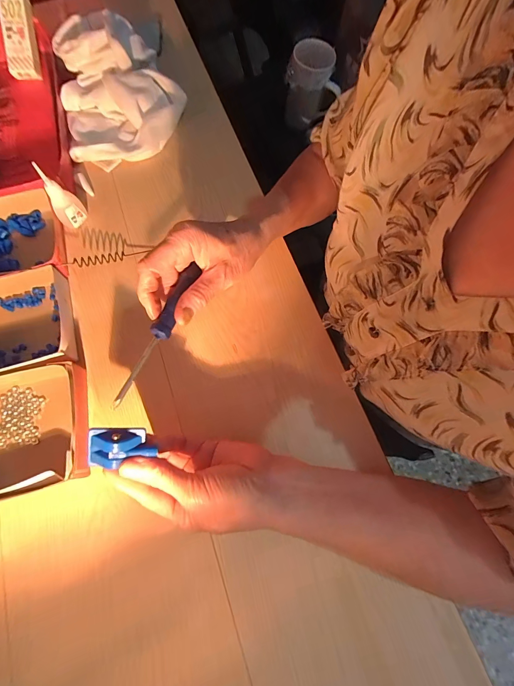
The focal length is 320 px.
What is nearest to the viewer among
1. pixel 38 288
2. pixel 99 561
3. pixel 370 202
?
pixel 370 202

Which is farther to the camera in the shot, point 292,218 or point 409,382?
point 292,218

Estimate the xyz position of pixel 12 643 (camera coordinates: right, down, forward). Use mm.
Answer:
(-218, 267, 288)

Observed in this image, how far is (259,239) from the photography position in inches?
12.27

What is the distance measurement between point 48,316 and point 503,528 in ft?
1.62

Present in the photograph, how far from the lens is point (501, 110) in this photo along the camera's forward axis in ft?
0.57

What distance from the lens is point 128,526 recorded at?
321 mm

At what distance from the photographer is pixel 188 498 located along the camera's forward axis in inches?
9.99

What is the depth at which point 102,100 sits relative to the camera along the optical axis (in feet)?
1.44

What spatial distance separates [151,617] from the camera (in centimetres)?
29.5

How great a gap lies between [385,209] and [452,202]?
0.216 feet

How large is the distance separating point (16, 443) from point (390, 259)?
41.4 centimetres

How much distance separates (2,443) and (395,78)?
0.49 meters

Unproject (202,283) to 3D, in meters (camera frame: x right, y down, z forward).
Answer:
(-0.049, -0.054, 0.280)

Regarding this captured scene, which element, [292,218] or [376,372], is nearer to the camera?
[376,372]

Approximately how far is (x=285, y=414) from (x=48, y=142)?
53.1 cm

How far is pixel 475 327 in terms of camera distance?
21.0cm

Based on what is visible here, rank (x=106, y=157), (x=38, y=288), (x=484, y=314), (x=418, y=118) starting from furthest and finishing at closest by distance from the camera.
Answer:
(x=106, y=157)
(x=38, y=288)
(x=418, y=118)
(x=484, y=314)

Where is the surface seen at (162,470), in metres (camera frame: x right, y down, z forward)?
(-0.078, 0.103, 0.261)

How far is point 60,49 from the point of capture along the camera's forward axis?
0.43 metres

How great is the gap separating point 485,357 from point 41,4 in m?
0.90

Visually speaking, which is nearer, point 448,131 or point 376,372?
point 448,131

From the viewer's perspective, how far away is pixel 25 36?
45.8 cm
